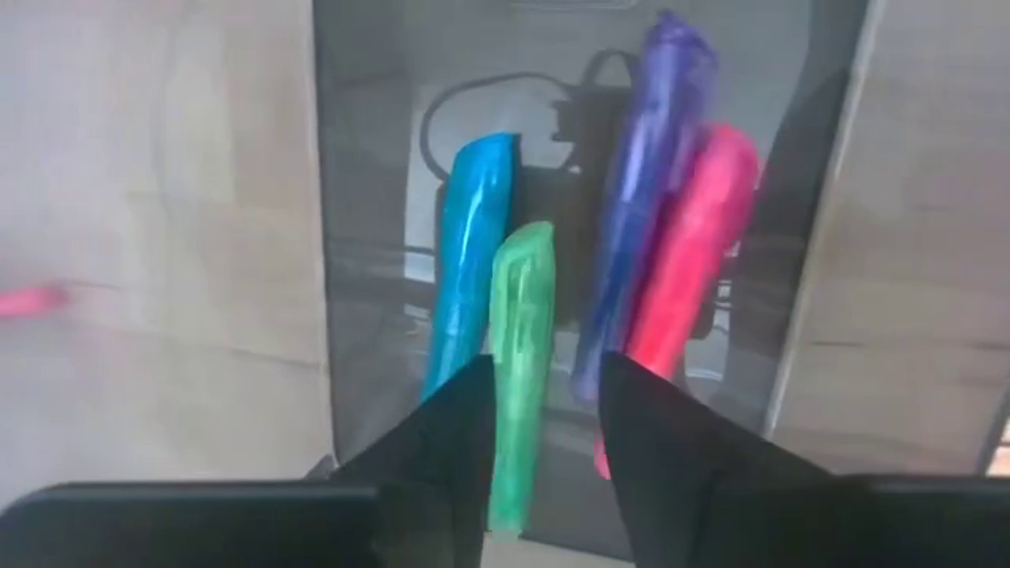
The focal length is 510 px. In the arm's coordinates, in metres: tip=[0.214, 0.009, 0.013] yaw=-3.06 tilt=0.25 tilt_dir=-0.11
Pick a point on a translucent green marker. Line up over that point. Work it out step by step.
Translucent green marker: pixel (524, 259)
Spot straight below the gripper: (558, 351)
Gap right in the image: about -0.008 m
Gap up in the image: about 0.023 m
Image right, in the arm's axes = (cos(yaw), sin(yaw)) = (cos(-3.06), sin(-3.06)) = (-0.997, -0.082)
Image up, in the arm's axes = (-sin(yaw), cos(yaw)) = (0.082, -0.997)
Move = gap right * image right + gap up * image up = -0.008 * (-0.997, -0.082) + 0.023 * (0.082, -0.997) = (0.010, -0.022) m
New position = tip + move = (0.214, 0.009) + (0.010, -0.022) = (0.224, -0.013) m
Distance to move = sqrt(0.010^2 + (-0.022)^2) = 0.024 m
Lined up already (within 0.02 m)? 0.024 >= 0.02, so no
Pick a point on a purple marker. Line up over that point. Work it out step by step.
Purple marker: pixel (679, 65)
Spot straight below the gripper: (558, 351)
Gap right in the image: about 0.021 m
Gap up in the image: about 0.062 m
Image right, in the arm's axes = (cos(yaw), sin(yaw)) = (cos(-3.06), sin(-3.06)) = (-0.997, -0.082)
Image up, in the arm's axes = (-sin(yaw), cos(yaw)) = (0.082, -0.997)
Move = gap right * image right + gap up * image up = 0.021 * (-0.997, -0.082) + 0.062 * (0.082, -0.997) = (-0.016, -0.064) m
New position = tip + move = (0.214, 0.009) + (-0.016, -0.064) = (0.198, -0.055) m
Distance to move = sqrt((-0.016)^2 + (-0.064)^2) = 0.066 m
Lined up already (within 0.02 m)? 0.066 >= 0.02, so no
